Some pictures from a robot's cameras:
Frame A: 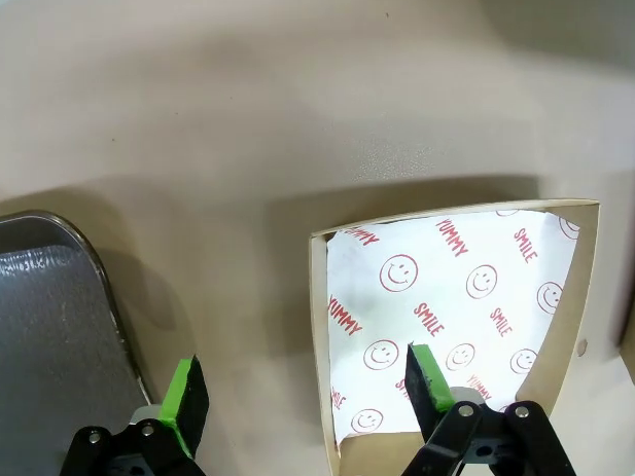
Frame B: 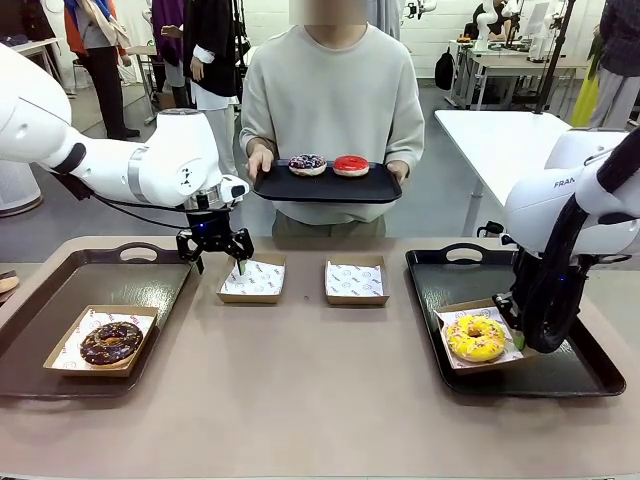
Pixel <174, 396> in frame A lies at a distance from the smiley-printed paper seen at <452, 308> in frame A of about 13.2 centimetres.
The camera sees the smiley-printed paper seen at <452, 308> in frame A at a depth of 17.3 centimetres.
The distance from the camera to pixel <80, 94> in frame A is 12.6 centimetres.
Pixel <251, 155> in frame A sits 14.4 centimetres from the camera.
